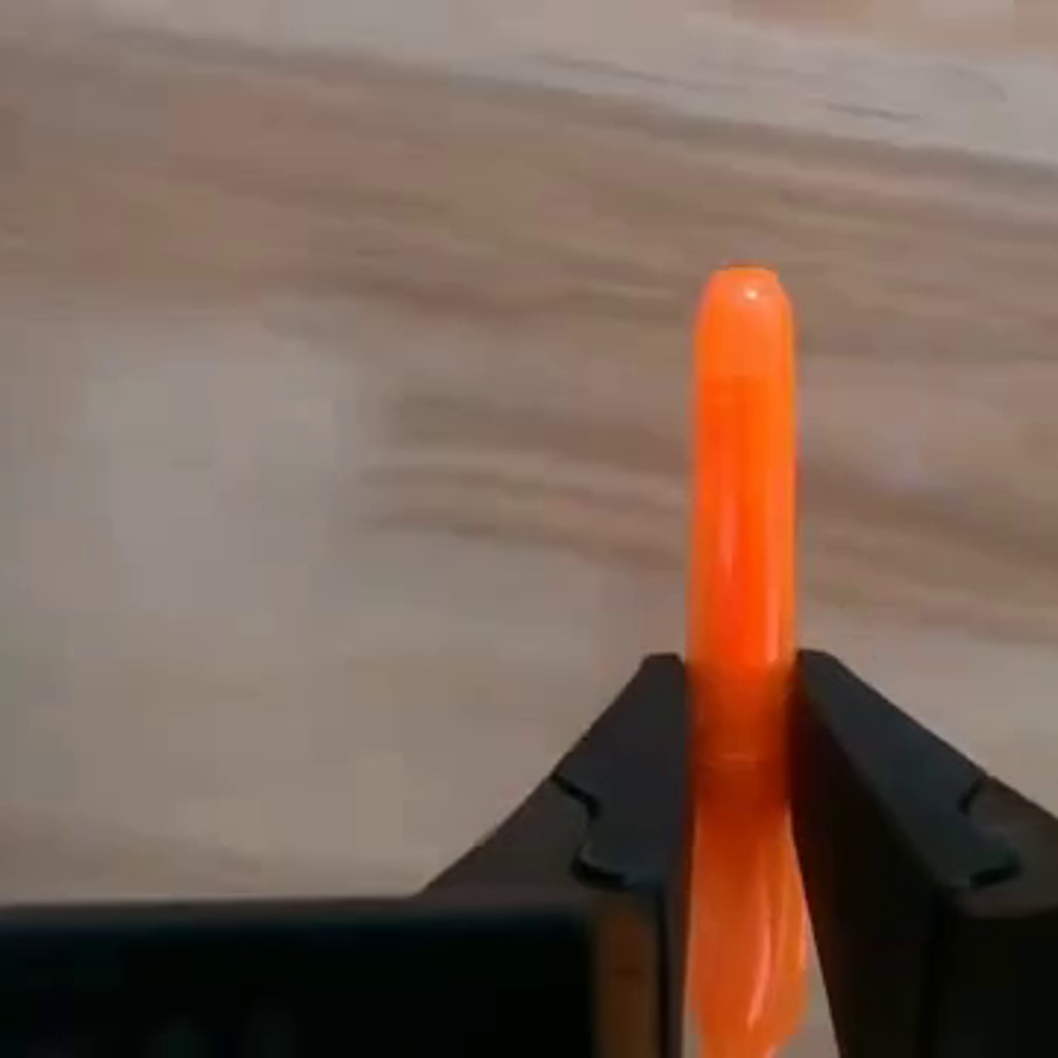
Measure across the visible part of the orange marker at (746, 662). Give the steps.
Actual span ≈ 1.1 cm
Endpoints: (689, 662), (792, 662)
Span in the image = 792 - 689 = 103 px
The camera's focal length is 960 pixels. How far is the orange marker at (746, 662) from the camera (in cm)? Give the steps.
Depth = focal length * actual span / span in the image = 960 * 1.1 / 103 = 10.3 cm
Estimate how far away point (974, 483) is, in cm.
13.6
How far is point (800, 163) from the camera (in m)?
0.127
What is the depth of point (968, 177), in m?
0.129
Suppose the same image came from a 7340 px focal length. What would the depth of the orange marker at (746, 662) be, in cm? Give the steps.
Depth = focal length * actual span / span in the image = 7340 * 1.1 / 103 = 78.4 cm
